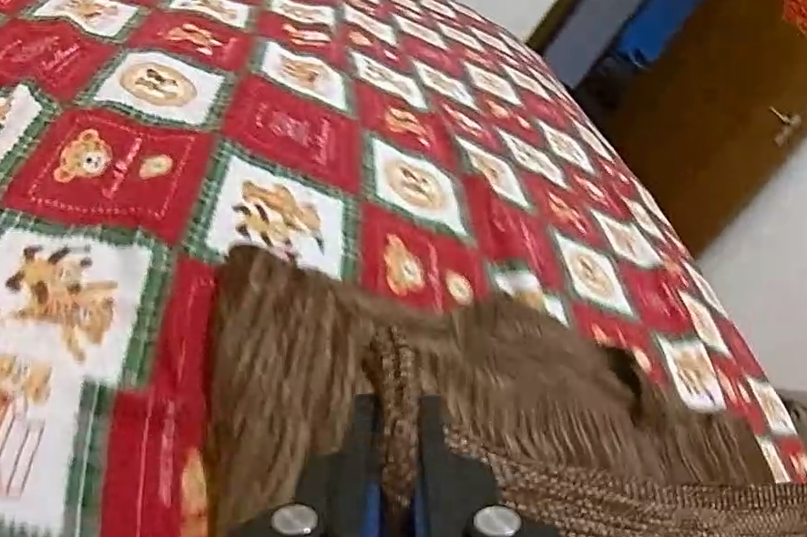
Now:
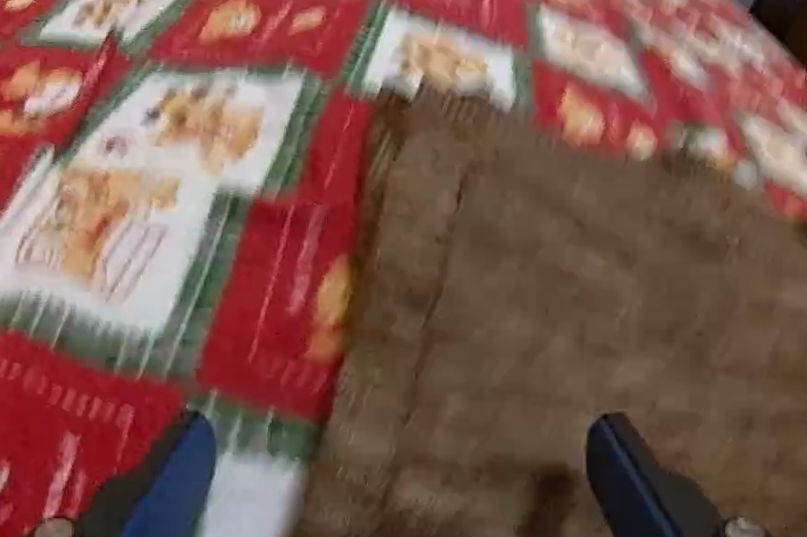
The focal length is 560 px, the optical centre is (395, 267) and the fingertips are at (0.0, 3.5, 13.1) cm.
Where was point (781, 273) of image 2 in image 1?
[577, 417]
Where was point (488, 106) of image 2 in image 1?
[318, 270]
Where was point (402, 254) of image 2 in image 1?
[247, 441]
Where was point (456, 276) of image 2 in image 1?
[293, 464]
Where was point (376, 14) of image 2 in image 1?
[219, 161]
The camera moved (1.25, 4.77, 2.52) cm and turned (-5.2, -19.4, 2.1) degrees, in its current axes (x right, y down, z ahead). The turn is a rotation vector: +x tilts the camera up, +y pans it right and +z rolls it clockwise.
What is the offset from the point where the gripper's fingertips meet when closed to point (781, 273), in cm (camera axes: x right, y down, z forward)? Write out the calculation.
Same point in image 1: (577, 417)
Lens distortion: too large to triangulate
Depth: about 20.7 cm
Right of the camera: about 17.3 cm
Down from the camera: about 0.3 cm
From the fingertips = (right, down, depth) - fingertips = (17.3, 0.3, 20.7) - (0.0, 3.5, 13.1) = (17.3, -3.2, 7.6) cm
Between the fingers? no
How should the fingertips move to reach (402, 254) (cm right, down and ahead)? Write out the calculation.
Same point in image 1: (247, 441)
Lens distortion: too large to triangulate
Depth: about 14.8 cm
Right of the camera = (x - centre x) * depth / focal length = (402 - 395) * 14.8 / 560 = 0.2 cm
Down from the camera = (y - centre y) * depth / focal length = (254 - 267) * 14.8 / 560 = -0.3 cm
From the fingertips = (right, down, depth) - fingertips = (0.2, -0.3, 14.8) - (0.0, 3.5, 13.1) = (0.2, -3.8, 1.7) cm
Between the fingers? no
